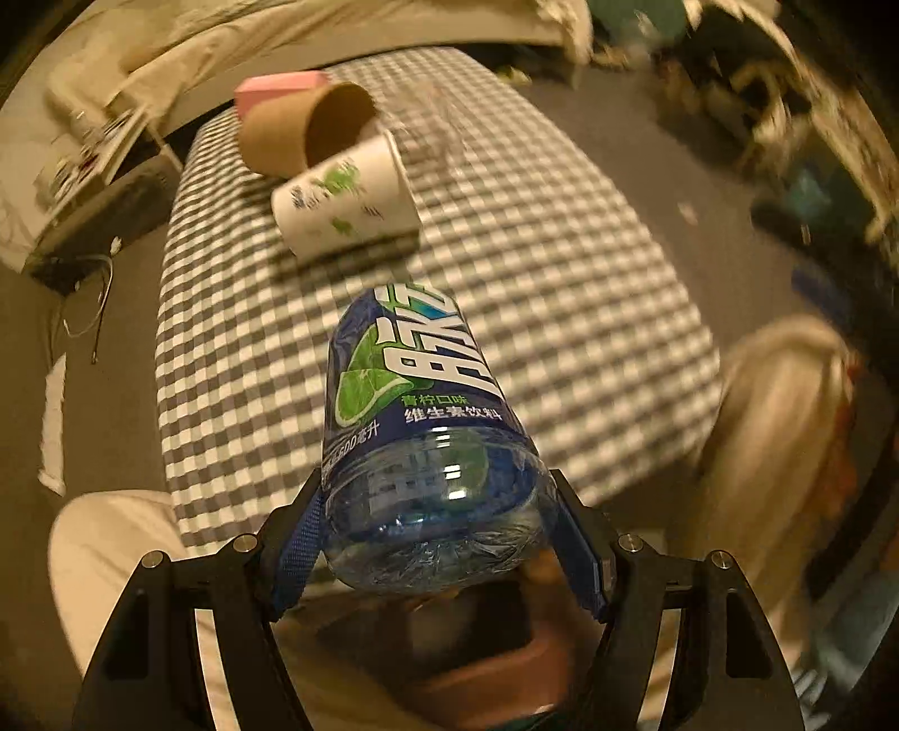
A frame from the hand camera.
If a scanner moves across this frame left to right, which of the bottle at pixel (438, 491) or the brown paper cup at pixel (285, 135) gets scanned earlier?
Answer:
The brown paper cup.
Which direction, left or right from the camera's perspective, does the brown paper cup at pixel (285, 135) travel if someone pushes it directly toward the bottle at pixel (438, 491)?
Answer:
Right.
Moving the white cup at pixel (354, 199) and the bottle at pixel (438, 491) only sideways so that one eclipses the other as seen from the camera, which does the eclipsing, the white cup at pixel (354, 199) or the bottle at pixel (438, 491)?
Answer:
The bottle.
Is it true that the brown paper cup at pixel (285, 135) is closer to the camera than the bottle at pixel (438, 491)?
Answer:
No.
